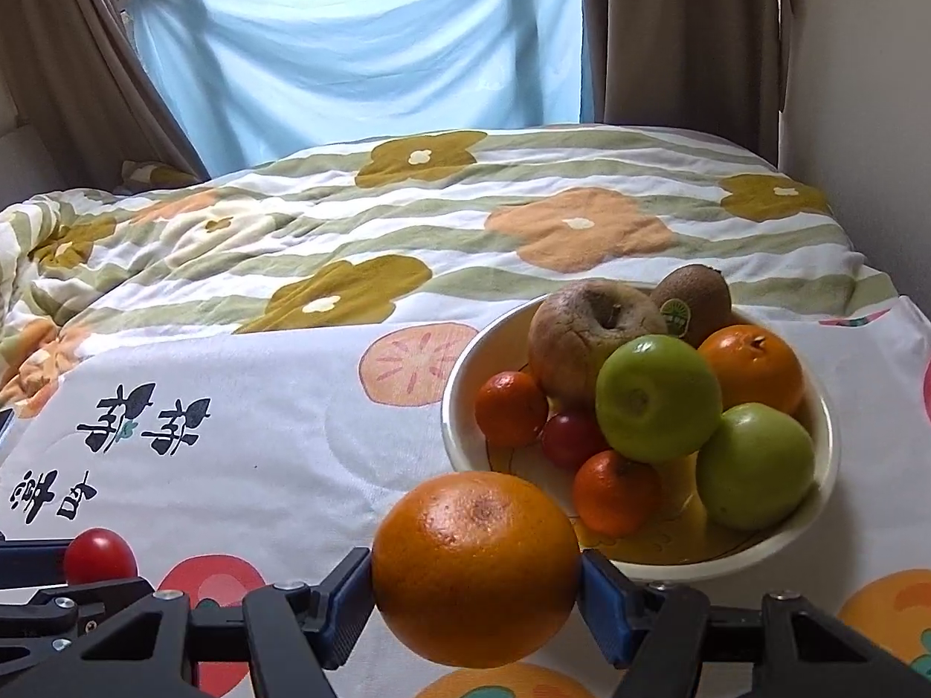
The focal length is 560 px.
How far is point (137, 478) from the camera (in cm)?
30.4
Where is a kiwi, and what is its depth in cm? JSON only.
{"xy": [693, 298], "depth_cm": 27.7}
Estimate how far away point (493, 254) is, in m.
0.76
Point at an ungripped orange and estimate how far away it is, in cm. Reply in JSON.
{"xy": [474, 556], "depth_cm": 11.8}
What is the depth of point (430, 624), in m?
0.12
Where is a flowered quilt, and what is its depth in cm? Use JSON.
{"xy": [420, 227], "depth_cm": 82.9}
